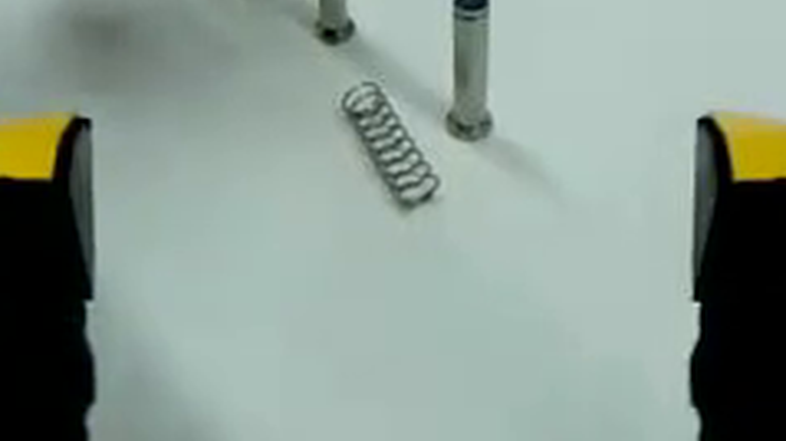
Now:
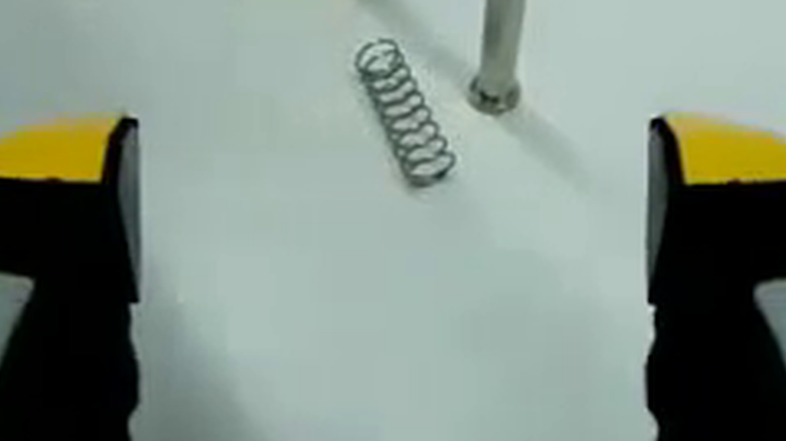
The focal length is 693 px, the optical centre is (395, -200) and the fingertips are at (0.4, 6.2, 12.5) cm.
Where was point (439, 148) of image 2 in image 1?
[424, 172]
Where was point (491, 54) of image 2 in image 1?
[462, 88]
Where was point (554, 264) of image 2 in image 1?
[539, 277]
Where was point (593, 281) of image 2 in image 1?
[578, 291]
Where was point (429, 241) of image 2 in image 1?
[419, 262]
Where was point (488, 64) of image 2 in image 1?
[460, 97]
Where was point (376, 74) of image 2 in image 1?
[361, 112]
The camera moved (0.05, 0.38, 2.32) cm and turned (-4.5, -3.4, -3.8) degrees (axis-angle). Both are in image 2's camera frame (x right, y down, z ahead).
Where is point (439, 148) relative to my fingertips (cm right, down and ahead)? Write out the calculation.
In image 1: (424, 172)
Lens distortion: too large to triangulate
Depth ≈ 17.9 cm
Right of the camera ≈ 1.2 cm
Down from the camera ≈ 9.9 cm
From the fingertips = (right, down, depth) − fingertips = (1.2, 9.9, 17.9) − (0.4, 6.2, 12.5) = (0.8, 3.7, 5.4) cm
Between the fingers? no
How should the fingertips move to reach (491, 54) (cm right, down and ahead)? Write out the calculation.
In image 1: (462, 88)
Lens distortion: too large to triangulate
Depth ≈ 19.2 cm
Right of the camera ≈ 2.8 cm
Down from the camera ≈ 7.4 cm
From the fingertips = (right, down, depth) − fingertips = (2.8, 7.4, 19.2) − (0.4, 6.2, 12.5) = (2.4, 1.2, 6.7) cm
Between the fingers? no
